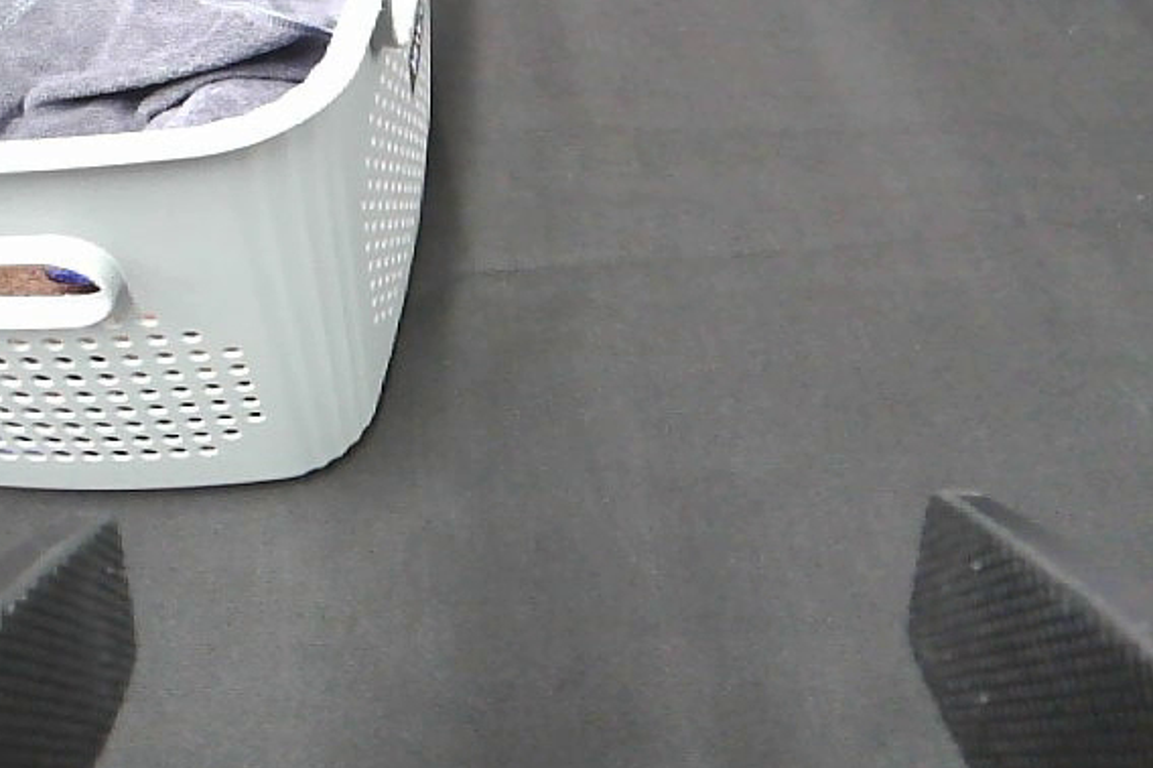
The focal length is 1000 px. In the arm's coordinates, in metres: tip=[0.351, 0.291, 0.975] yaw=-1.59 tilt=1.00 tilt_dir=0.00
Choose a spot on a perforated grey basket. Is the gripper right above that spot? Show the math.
Perforated grey basket: pixel (246, 242)
Where the gripper would land: below the picture
Offset right in the picture ≈ -0.076 m
Offset up in the picture ≈ 0.137 m
Picture right, in the arm's axes = (cos(yaw), sin(yaw)) = (cos(-1.59), sin(-1.59)) = (-0.019, -1.000)
Picture up, in the arm's axes = (-sin(yaw), cos(yaw)) = (1.000, -0.019)
Move = offset right × picture right + offset up × picture up = -0.076 × (-0.019, -1.000) + 0.137 × (1.000, -0.019) = (0.138, 0.073) m
New position = tip + move = (0.351, 0.291) + (0.138, 0.073) = (0.489, 0.364) m
Length of the move = √(0.138² + 0.073²) = 0.156 m
Lined up (within 0.02 m)? 0.156 ≥ 0.02, so no
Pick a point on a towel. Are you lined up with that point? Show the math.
Towel: pixel (120, 19)
Where the gripper would land: below the picture
Offset right in the picture ≈ -0.172 m
Offset up in the picture ≈ 0.316 m
Picture right, in the arm's axes = (cos(yaw), sin(yaw)) = (cos(-1.59), sin(-1.59)) = (-0.019, -1.000)
Picture up, in the arm's axes = (-sin(yaw), cos(yaw)) = (1.000, -0.019)
Move = offset right × picture right + offset up × picture up = -0.172 × (-0.019, -1.000) + 0.316 × (1.000, -0.019) = (0.319, 0.166) m
New position = tip + move = (0.351, 0.291) + (0.319, 0.166) = (0.670, 0.457) m
Length of the move = √(0.319² + 0.166²) = 0.360 m
Lined up (within 0.02 m)? 0.360 ≥ 0.02, so no
